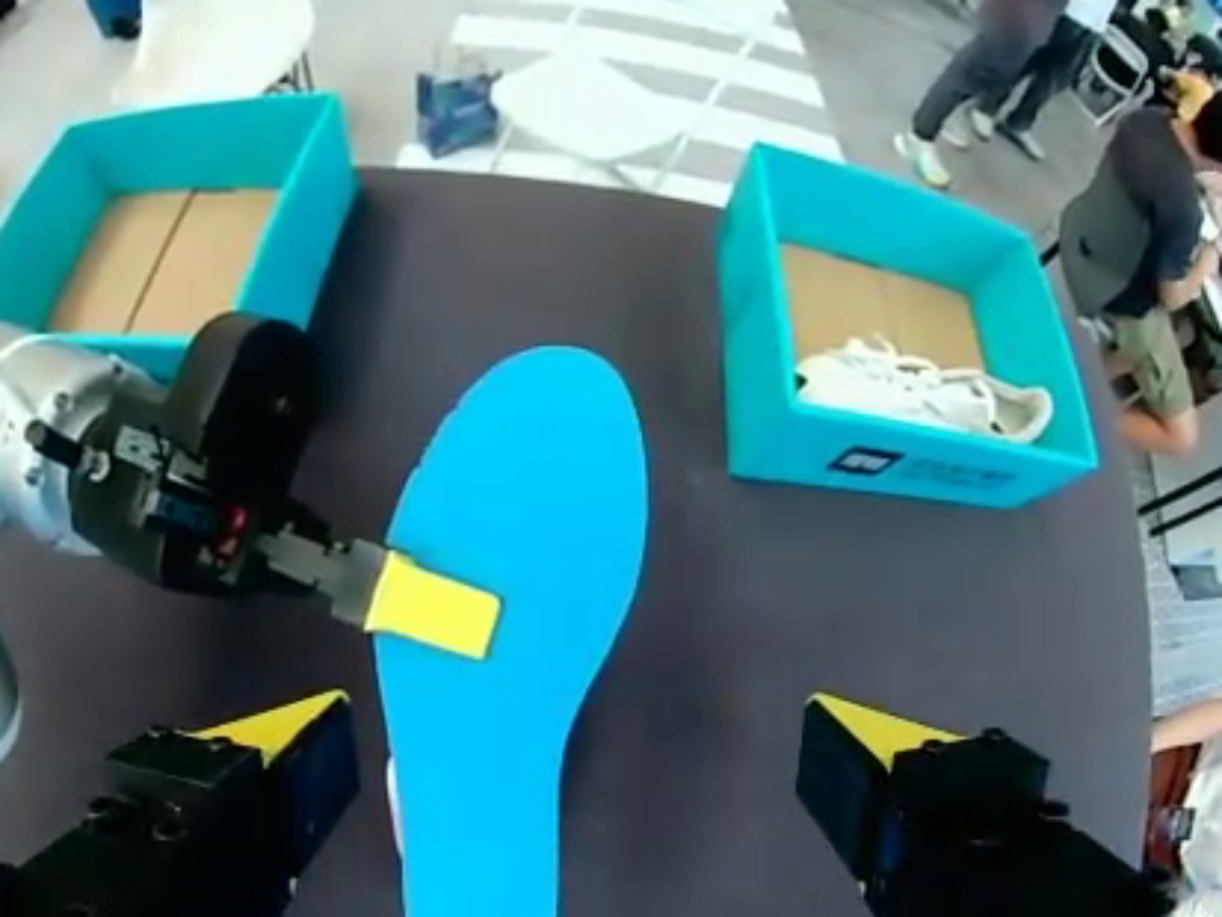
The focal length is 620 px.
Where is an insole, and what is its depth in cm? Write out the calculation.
Pixel: (507, 637)
Endpoints: (374, 631), (590, 683)
Apparent size = √((590 - 374)² + (683 - 631)²) = 222 px
Physical size ≈ 7.5 cm
Depth = focal length · physical size / apparent size = 620 · 7.5 / 222 = 20.9 cm
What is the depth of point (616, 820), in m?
0.445
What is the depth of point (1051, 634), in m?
0.546
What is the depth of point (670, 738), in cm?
47.3
